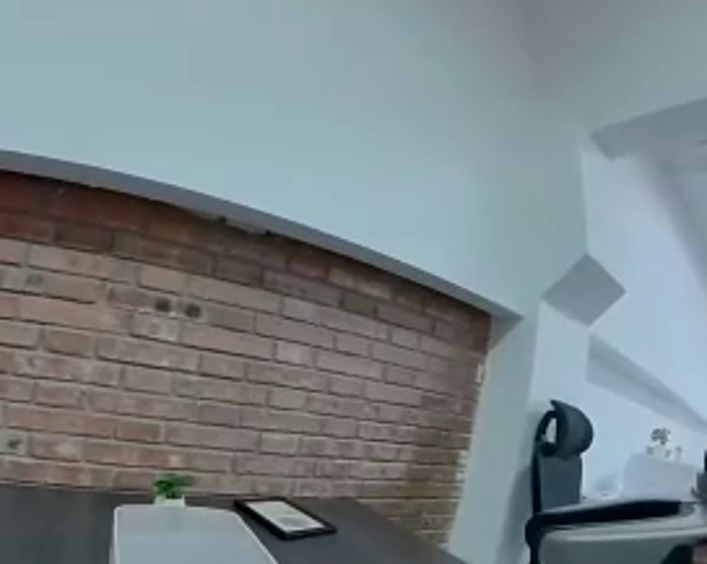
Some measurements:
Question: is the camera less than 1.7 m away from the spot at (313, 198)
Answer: Yes

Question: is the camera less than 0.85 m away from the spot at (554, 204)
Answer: No

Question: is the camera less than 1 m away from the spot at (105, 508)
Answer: Yes

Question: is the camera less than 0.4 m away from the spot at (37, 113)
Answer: No

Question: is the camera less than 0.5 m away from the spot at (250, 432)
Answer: No

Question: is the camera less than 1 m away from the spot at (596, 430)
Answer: No

